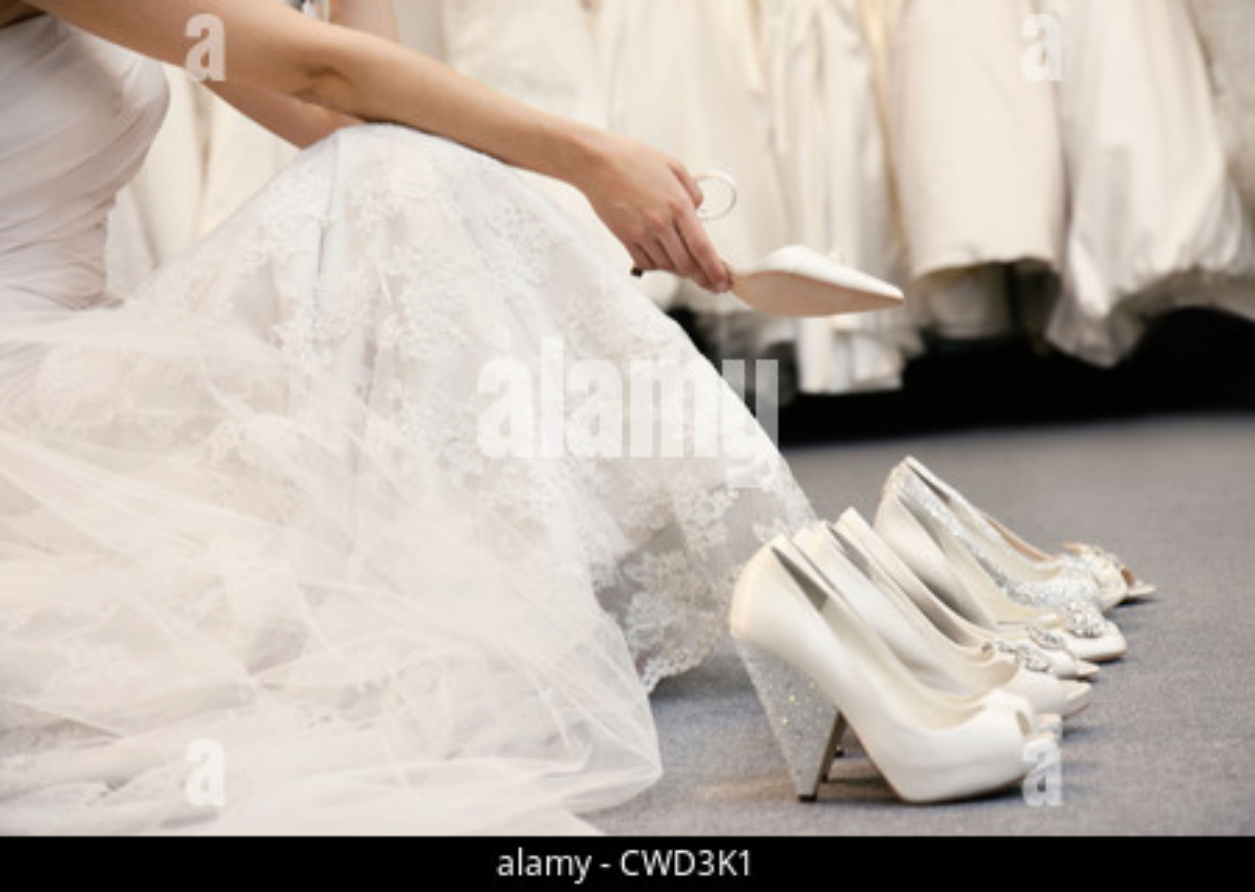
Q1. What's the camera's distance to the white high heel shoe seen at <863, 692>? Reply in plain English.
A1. Judging by eye, the white high heel shoe seen at <863, 692> is 1.72 metres from the camera.

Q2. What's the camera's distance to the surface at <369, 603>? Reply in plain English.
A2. Judging by eye, the surface at <369, 603> is 1.81 metres from the camera.

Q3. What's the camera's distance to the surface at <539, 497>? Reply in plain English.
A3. Judging by eye, the surface at <539, 497> is 1.90 metres from the camera.

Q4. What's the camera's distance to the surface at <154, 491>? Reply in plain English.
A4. Judging by eye, the surface at <154, 491> is 1.87 metres from the camera.

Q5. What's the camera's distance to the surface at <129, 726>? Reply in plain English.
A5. Judging by eye, the surface at <129, 726> is 1.76 metres from the camera.

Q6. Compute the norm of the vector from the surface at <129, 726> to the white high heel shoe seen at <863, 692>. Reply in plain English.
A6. A straight line from the surface at <129, 726> to the white high heel shoe seen at <863, 692> would be 0.48 metres long.

